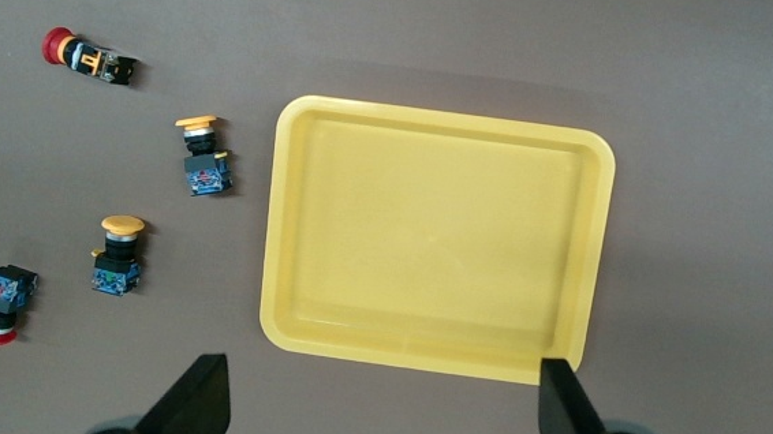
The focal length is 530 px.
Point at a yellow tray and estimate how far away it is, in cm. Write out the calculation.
Location: (436, 238)
Endpoints: (268, 219), (598, 263)
Size in the image = sqrt((598 - 268)^2 + (263 - 219)^2) = 333 px
Real size ≈ 33.2 cm
Depth = focal length * real size / size in the image = 530 * 33.2 / 333 = 52.8 cm
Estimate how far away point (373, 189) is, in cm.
55.1
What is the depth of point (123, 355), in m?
0.587
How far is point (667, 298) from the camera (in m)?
0.552
